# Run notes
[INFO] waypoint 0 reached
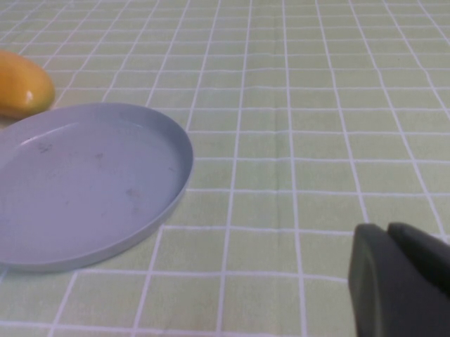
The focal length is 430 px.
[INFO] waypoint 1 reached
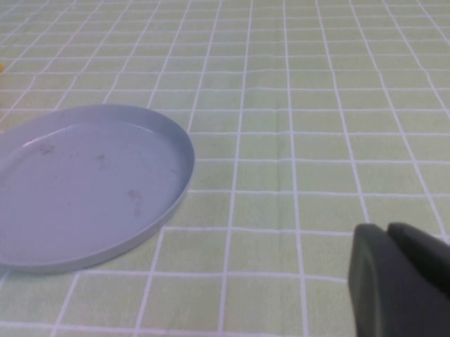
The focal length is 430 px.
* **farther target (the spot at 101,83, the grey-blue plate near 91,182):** The spot at 101,83.
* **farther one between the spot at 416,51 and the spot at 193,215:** The spot at 416,51.
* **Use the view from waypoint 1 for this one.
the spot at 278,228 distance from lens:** 31.0 cm.
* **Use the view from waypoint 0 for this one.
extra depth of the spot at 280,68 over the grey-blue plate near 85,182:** 13.5 cm.
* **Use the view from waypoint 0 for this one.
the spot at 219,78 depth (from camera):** 47.5 cm.
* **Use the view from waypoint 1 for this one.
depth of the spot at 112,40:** 56.6 cm.
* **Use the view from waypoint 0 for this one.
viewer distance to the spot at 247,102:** 43.6 cm.
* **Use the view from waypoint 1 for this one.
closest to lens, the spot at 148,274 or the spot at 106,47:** The spot at 148,274.
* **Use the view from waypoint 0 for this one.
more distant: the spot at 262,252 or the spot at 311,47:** The spot at 311,47.
